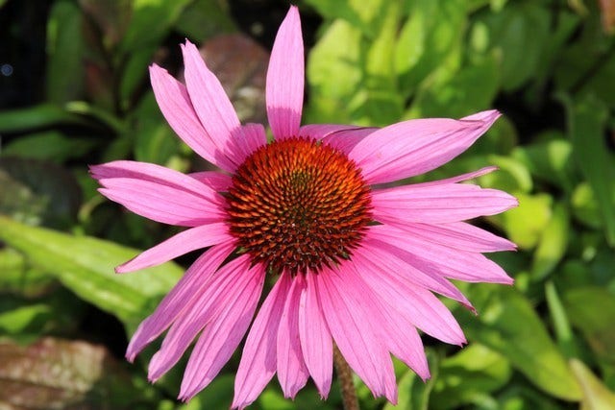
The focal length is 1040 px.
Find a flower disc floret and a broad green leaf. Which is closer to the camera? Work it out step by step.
Flower disc floret: at (298, 205), depth ~ 24.2 cm
Broad green leaf: at (520, 339), depth ~ 31.2 cm
Depths: 24.2 < 31.2
Answer: flower disc floret
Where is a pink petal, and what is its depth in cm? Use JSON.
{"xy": [416, 145], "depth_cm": 23.9}
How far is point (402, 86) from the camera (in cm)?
38.4
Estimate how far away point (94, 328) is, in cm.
38.2
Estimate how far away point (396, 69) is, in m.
0.382
